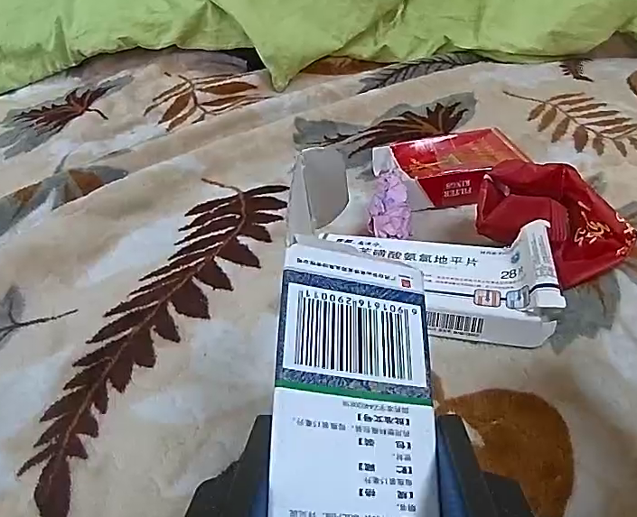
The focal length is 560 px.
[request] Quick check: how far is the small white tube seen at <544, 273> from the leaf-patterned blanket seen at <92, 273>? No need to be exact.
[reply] roughly 23 centimeters
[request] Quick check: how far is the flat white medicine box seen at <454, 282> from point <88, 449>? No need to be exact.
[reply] roughly 17 centimeters
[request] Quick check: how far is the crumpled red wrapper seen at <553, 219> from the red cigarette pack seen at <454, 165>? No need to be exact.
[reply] roughly 8 centimeters
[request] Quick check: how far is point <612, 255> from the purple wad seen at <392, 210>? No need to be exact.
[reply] roughly 12 centimeters
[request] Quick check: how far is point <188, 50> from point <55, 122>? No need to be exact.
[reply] roughly 17 centimeters
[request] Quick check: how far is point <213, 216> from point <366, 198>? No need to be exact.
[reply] roughly 9 centimeters
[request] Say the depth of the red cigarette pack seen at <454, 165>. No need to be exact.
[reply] roughly 32 centimeters
